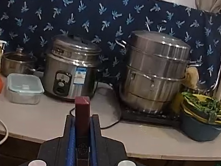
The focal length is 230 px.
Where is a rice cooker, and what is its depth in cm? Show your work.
Location: (70, 69)
Edge pixels: (45, 65), (96, 72)
Apparent span = √((96 − 45)² + (72 − 65)²) = 51 px
Actual span ≈ 22.7 cm
Distance from the camera = focal length × actual span / apparent span = 230 × 22.7 / 51 = 102.4 cm
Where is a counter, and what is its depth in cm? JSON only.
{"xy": [41, 121], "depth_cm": 79.3}
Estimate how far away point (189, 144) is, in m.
0.80
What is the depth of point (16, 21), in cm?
121.5
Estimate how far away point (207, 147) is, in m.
0.79
